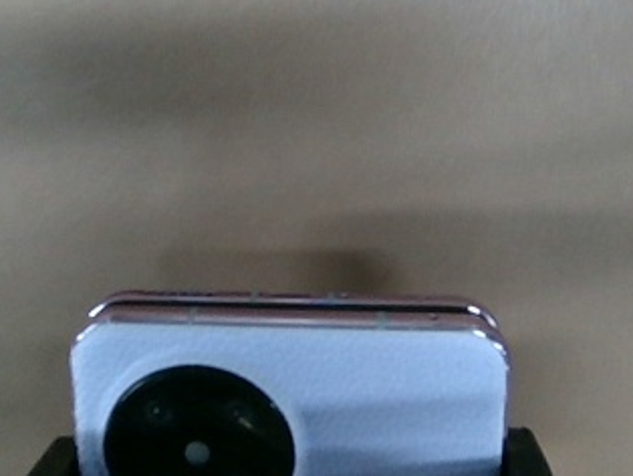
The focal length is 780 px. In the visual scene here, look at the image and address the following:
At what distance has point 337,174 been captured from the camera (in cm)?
18.6

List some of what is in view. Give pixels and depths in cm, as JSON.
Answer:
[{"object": "phone", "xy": [291, 442], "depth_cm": 13.6}]

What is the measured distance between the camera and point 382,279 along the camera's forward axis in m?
0.19

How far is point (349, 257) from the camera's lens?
0.633ft

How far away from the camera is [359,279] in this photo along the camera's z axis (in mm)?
195

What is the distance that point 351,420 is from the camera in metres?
0.14

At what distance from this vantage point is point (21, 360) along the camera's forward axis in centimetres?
20.6

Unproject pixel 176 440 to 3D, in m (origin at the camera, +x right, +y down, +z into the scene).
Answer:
(-0.024, 0.034, 0.137)

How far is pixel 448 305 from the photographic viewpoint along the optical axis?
0.14 meters

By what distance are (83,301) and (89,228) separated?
0.02 metres

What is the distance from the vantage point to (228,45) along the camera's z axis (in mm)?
179

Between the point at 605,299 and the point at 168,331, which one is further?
the point at 605,299

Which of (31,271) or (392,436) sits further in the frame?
(31,271)

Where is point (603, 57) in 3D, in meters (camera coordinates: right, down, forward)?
(0.066, -0.042, 0.175)

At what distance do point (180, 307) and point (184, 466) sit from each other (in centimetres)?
2.7

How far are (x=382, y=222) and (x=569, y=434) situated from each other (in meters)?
0.07

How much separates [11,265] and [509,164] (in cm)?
12.5

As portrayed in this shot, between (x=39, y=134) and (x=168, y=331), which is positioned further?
(x=39, y=134)
